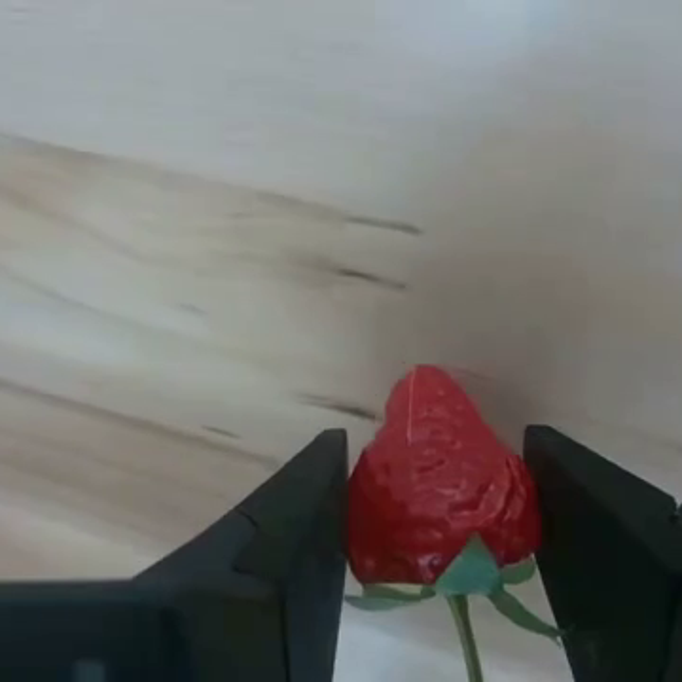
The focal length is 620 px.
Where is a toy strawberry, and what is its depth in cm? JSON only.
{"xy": [444, 502], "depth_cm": 8.7}
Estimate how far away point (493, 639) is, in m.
0.13
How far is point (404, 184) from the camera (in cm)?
10.6
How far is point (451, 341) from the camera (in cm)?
11.2
